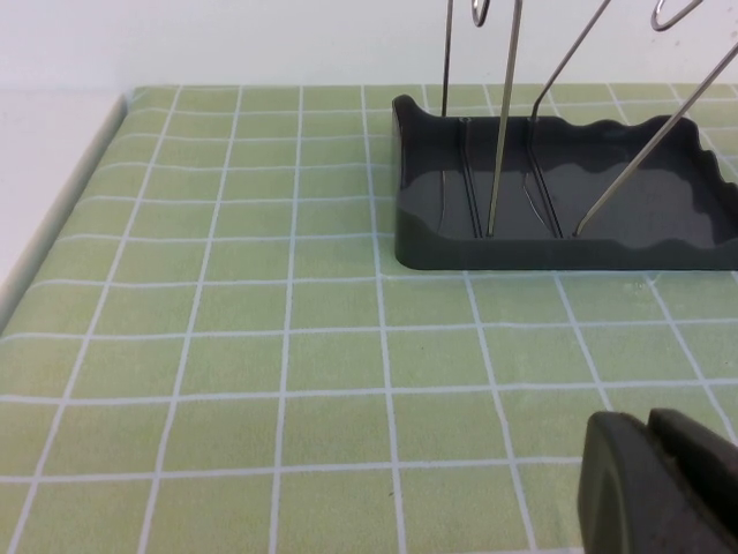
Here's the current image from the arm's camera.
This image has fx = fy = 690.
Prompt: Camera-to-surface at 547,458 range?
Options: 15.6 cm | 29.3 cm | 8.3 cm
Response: 29.3 cm

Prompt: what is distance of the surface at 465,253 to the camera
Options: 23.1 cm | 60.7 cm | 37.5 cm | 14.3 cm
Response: 37.5 cm

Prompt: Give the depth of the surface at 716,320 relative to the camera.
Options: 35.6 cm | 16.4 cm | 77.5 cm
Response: 35.6 cm

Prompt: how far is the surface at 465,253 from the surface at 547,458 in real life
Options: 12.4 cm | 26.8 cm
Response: 12.4 cm

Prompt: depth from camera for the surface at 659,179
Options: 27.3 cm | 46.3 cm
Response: 46.3 cm

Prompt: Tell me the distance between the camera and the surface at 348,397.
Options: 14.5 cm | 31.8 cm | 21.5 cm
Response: 31.8 cm

